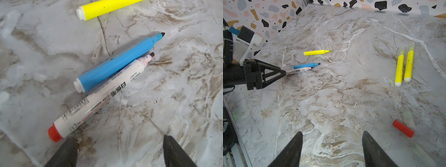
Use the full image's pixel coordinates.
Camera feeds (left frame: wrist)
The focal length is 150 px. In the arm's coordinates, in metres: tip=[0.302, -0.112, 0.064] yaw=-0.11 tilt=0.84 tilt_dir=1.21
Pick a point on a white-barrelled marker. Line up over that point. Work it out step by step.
White-barrelled marker: at (100, 97)
Where the gripper would land: (105, 137)
Gap right in the picture ~ -0.009 m
Gap up in the picture ~ 0.033 m
Picture right, in the arm's axes = (cos(yaw), sin(yaw)) = (cos(-0.11), sin(-0.11)) = (0.994, -0.110)
Picture up, in the arm's axes = (-sin(yaw), cos(yaw)) = (0.110, 0.994)
Move = gap right * picture right + gap up * picture up = -0.009 * (0.994, -0.110) + 0.033 * (0.110, 0.994) = (-0.005, 0.034) m
New position = tip + move = (0.302, -0.112) + (-0.005, 0.034) = (0.297, -0.078) m
Distance to move = sqrt((-0.005)**2 + 0.034**2) = 0.034 m
Lined up to begin with (within 0.02 m)? 0.034 >= 0.02, so no
